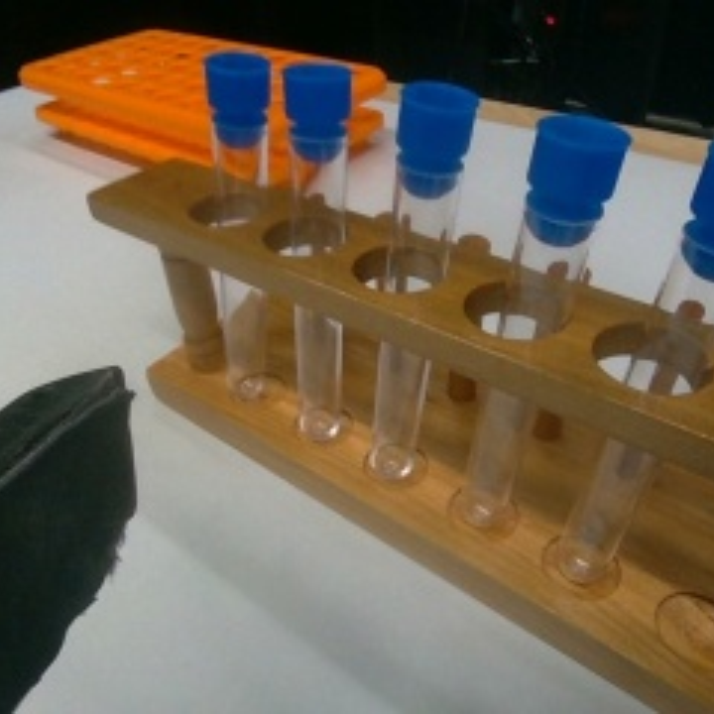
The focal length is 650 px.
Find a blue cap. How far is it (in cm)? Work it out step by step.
Position in the image: (239, 69)
Edge pixels: (238, 52), (238, 147)
Apparent size = 147 - 52 = 95 px
Actual size: about 2.2 cm
Distance = focal length * actual size / apparent size = 650 * 2.2 / 95 = 15.1 cm
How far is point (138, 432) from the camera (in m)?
0.237
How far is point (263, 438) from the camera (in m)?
0.211
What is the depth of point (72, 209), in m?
0.380
